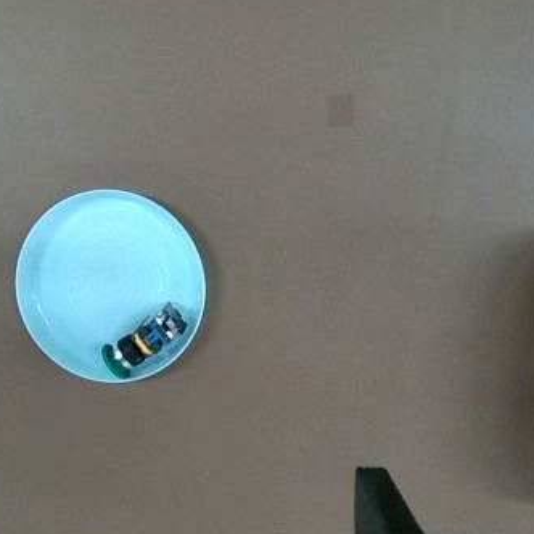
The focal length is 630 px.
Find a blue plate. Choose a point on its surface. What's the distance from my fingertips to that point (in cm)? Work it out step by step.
Where the fingertips would meet: pixel (175, 480), depth ≈ 16.4 cm
Blue plate: pixel (106, 254), depth ≈ 59.8 cm
Forward = object depth − fingertip depth = 59.8 − 16.4 = 43.4 cm
Right of the fingertips ≈ -9.2 cm
Down from the fingertips ≈ -5.3 cm
Straight-line distance = √(forward² + right² + down²) = √(43.4² + (-9.2)² + (-5.3)²) = 44.7 cm
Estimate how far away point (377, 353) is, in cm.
57.6
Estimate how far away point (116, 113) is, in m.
0.583
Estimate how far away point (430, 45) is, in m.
0.541
